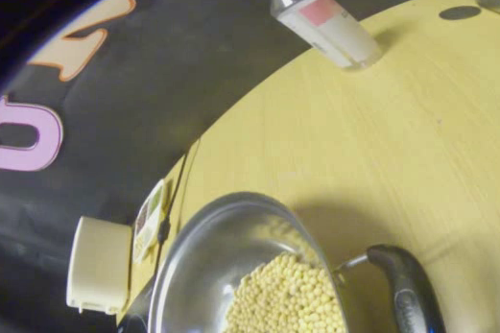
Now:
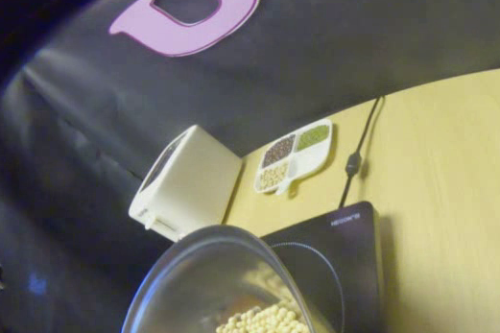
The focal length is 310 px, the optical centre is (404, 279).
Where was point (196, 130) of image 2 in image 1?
[83, 220]
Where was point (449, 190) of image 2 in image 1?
hidden
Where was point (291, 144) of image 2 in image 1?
[147, 209]
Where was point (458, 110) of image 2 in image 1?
[232, 140]
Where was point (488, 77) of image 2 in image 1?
[268, 84]
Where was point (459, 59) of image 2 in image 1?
[237, 80]
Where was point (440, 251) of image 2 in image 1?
hidden
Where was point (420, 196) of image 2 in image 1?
hidden
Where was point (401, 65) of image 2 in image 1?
[193, 109]
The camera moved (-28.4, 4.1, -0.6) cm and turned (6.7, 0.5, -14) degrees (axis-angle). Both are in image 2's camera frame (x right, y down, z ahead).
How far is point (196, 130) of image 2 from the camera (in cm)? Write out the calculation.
In image 1: (83, 220)
Lens distortion: too large to triangulate
Estimated depth ≈ 41.2 cm
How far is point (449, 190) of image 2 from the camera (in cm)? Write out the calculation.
In image 1: hidden, so can't triangulate
Estimated depth ≈ 34.7 cm
